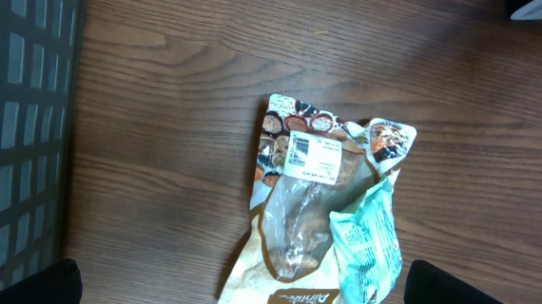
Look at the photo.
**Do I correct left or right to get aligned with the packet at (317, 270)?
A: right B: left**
A

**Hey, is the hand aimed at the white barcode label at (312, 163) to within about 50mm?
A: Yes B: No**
B

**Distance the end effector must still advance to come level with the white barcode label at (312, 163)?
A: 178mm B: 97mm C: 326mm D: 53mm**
A

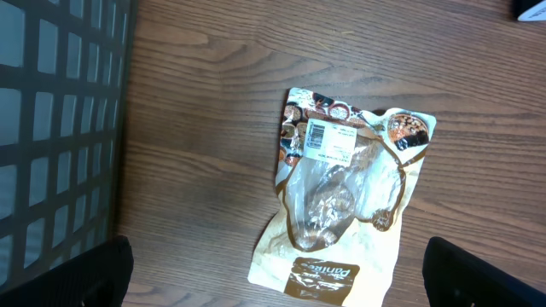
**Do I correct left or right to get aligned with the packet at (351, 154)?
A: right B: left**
A

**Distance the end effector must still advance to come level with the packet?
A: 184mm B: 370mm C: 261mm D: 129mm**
A

